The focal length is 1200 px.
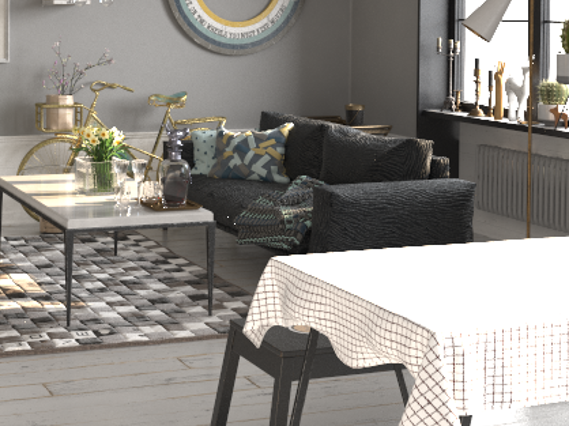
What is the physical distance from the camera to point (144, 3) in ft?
26.9

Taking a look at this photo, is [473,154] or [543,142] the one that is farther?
[473,154]

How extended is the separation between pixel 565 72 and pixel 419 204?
50.3 inches

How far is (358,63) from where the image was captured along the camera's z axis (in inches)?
350

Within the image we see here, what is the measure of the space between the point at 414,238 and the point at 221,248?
64.2 inches

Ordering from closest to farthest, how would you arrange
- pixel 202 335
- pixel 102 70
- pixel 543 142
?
pixel 202 335
pixel 543 142
pixel 102 70

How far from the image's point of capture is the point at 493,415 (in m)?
4.63

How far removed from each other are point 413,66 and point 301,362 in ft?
15.8

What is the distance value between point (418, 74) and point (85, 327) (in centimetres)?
351

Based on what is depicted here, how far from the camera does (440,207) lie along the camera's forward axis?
20.5ft

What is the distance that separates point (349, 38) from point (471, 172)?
144 centimetres

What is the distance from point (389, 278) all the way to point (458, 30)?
5.20m

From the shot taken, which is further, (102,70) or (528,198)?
(102,70)

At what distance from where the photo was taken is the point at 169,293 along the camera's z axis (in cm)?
619

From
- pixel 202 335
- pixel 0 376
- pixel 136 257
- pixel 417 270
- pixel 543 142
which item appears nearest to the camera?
pixel 417 270

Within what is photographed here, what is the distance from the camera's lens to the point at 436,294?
3020mm

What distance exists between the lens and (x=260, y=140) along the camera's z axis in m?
7.44

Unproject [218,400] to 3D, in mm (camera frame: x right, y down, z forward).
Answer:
(-220, 604, 4035)

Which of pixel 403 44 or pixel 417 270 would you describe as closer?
pixel 417 270

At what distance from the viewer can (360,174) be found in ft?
21.8

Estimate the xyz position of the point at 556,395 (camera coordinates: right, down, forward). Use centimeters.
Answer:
(59, 39, 284)

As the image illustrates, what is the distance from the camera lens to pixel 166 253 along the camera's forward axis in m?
7.13

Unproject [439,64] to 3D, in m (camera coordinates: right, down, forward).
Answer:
(1.03, -0.99, 8.17)
